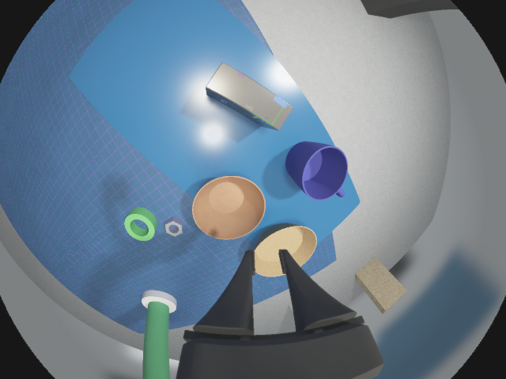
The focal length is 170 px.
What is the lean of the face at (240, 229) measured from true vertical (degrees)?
~25°

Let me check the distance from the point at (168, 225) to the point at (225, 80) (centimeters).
~20.8 centimetres

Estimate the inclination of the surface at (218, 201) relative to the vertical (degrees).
~90°

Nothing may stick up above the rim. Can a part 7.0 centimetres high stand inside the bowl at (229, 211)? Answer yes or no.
no

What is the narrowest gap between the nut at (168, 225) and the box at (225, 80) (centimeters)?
~17.6 centimetres

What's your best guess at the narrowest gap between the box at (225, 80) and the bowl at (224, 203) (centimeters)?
~6.4 centimetres

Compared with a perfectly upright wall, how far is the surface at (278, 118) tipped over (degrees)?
~90°

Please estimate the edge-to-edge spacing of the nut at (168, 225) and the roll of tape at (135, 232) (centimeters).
~1.7 centimetres

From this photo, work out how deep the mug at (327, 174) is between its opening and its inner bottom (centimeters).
~5.4 centimetres

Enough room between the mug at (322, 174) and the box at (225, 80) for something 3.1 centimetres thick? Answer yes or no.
yes

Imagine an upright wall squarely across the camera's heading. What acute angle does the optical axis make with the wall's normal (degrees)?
~61°

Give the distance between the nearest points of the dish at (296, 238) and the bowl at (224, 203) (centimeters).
~3.6 centimetres

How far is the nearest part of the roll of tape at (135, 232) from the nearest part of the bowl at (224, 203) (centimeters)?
~7.4 centimetres

